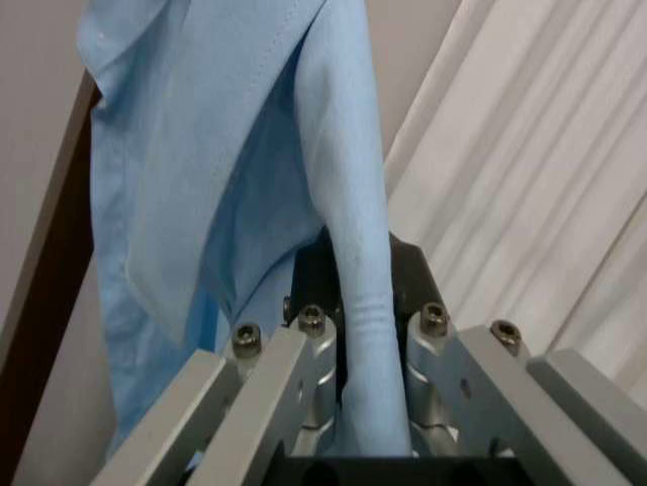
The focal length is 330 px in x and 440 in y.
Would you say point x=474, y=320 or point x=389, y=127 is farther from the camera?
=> My answer is point x=389, y=127.
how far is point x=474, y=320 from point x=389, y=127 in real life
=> It's about 11.5 inches.
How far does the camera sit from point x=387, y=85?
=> Its depth is about 21.5 inches.
